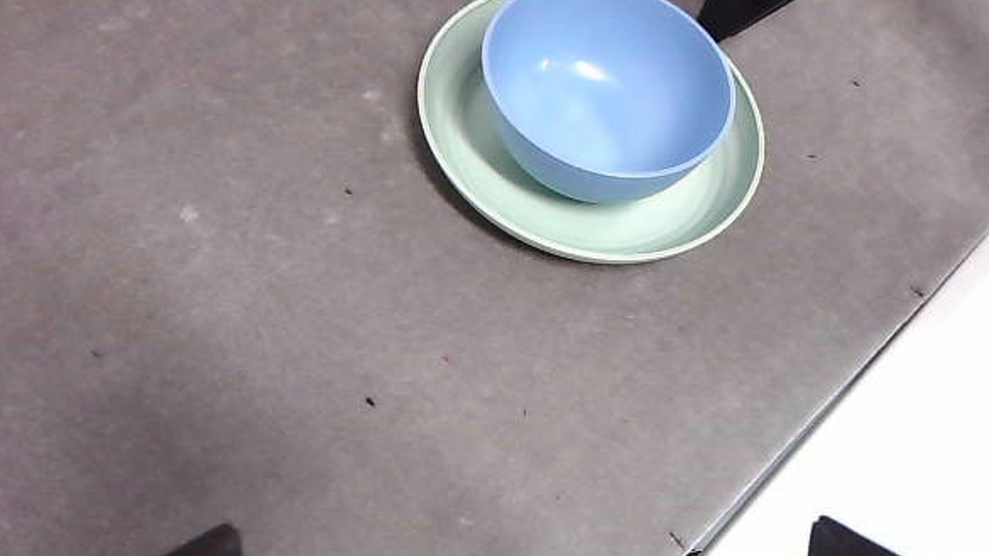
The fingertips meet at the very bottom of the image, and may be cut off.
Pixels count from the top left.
lateral delta fingertips to the blue bowl @ (611, 90)
Measure in mm.
right 49
lateral delta fingertips to the green plate @ (653, 228)
Measure in mm.
right 69
How far do you have to raise or lower the gripper, in its own frame, to point straight at the blue bowl @ (611, 90)? Measure in mm.
up 60
